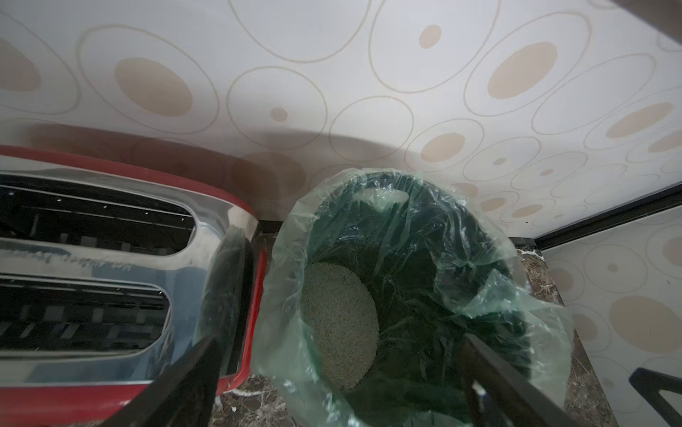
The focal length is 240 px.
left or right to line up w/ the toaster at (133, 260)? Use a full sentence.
To center on the toaster at (133, 260), the arm must translate left.
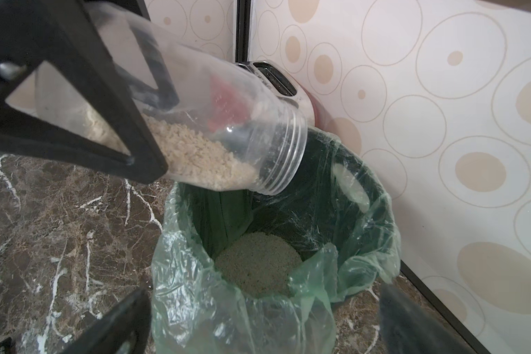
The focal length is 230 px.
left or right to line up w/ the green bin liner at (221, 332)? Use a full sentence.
To center on the green bin liner at (221, 332), the arm must translate left.
